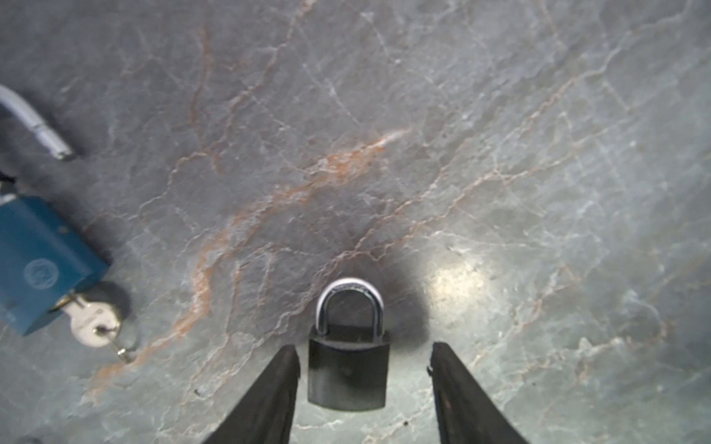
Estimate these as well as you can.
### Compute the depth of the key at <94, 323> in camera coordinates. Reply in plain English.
Estimated at 10 centimetres.

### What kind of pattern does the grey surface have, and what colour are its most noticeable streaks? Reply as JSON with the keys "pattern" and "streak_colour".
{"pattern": "marble-like veins", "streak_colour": "orange"}

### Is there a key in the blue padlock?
Yes, there is.

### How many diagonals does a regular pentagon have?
A regular pentagon has five diagonals.

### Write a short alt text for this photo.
A gripper reaches toward a small black padlock on a veined grey surface, with a larger blue padlock at the left edge.

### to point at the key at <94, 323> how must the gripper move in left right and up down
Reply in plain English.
Move 10 centimetres left and 1 centimetre up.

